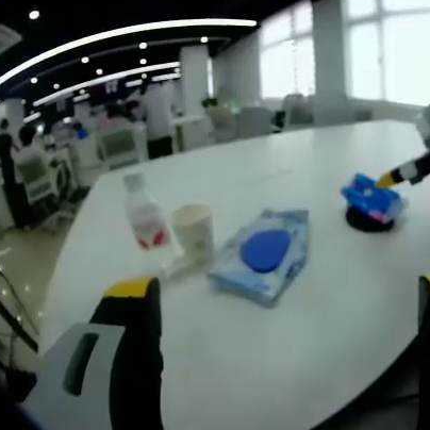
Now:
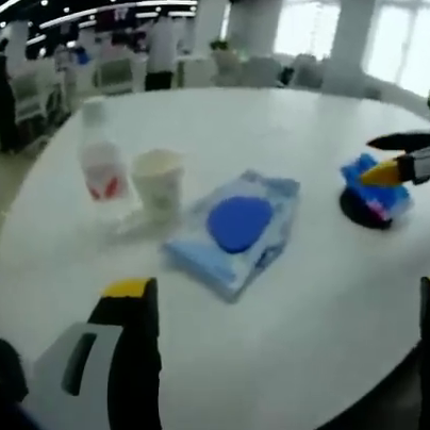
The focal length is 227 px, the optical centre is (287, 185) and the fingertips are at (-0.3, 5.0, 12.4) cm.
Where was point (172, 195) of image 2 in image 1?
[207, 238]
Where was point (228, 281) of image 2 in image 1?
[266, 291]
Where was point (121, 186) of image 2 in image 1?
[166, 235]
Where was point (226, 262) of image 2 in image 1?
[261, 279]
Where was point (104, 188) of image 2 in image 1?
[153, 238]
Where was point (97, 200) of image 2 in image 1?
[146, 249]
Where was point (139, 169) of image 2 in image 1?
[178, 221]
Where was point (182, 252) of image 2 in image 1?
[225, 278]
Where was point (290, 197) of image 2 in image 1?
[302, 223]
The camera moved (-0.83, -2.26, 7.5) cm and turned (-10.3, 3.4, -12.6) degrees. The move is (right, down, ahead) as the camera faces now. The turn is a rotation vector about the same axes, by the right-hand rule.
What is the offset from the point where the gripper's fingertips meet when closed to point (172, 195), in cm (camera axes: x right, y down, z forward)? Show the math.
Match in image 1: (207, 238)
Lens distortion: too large to triangulate
Estimated depth ~ 26.6 cm
Right of the camera ~ -14.8 cm
Down from the camera ~ 1.3 cm
From the fingertips = (right, down, depth) - fingertips = (-14.8, 1.3, 26.6) - (-0.3, 5.0, 12.4) = (-14.5, -3.7, 14.2) cm
Would the fingertips close on that exact spot? no
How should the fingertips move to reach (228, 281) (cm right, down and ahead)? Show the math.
Match in image 1: (266, 291)
Lens distortion: large, but it has little effect on this depth
Corrected for the turn = (266, 291) rotated by (10.3, -3.4, 12.6) degrees = (237, 238)
Shift in y = 238 - 281 = -43 px
Pixels from centre = 238 - 185 = 53 px
Depth = (focal length * move down - pixels from centre * move ahead) / shift = (227 * (-2.26) - 53 * 7.5) / (-43) = (-513.02 - 397.5) / (-43) = -910.52 / (-43) = 21.2 cm
Right of the camera ~ -6.0 cm
Down from the camera ~ 9.8 cm
From the fingertips = (right, down, depth) - fingertips = (-6.0, 9.8, 21.2) - (-0.3, 5.0, 12.4) = (-5.7, 4.8, 8.8) cm
Would the fingertips close on that exact spot? no
